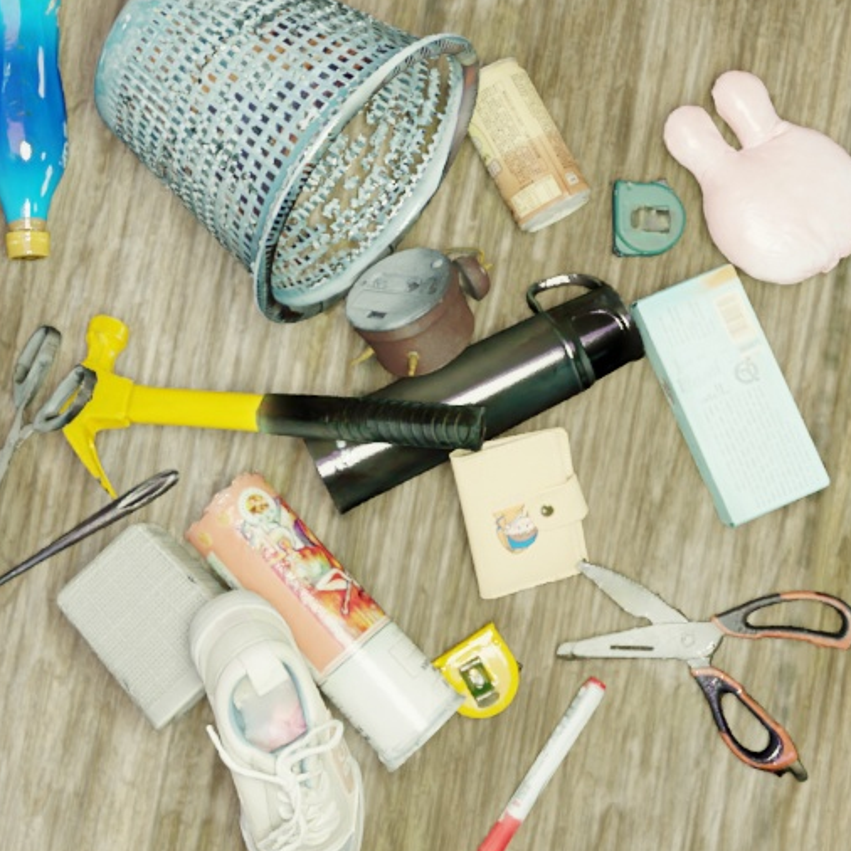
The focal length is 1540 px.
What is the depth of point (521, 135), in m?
1.08
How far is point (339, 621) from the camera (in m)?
1.02
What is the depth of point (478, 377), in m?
1.06
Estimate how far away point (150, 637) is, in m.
1.01
